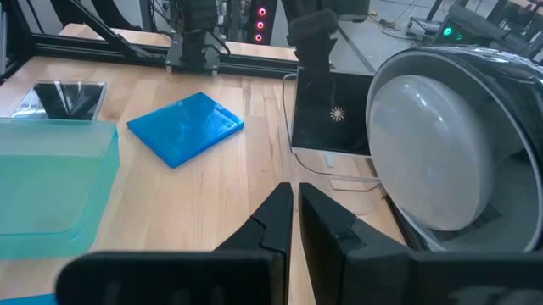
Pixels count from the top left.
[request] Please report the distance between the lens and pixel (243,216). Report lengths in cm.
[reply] Looks like 41.1 cm.
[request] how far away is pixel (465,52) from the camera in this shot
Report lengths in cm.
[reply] Approximately 13.1 cm.
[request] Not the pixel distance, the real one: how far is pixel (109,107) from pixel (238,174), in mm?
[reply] Close to 294 mm.
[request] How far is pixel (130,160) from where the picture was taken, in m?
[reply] Somewhere near 0.449 m.
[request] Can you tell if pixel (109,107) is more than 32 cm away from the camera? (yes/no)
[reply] Yes.
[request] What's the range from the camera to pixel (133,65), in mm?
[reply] I'd say 644 mm.
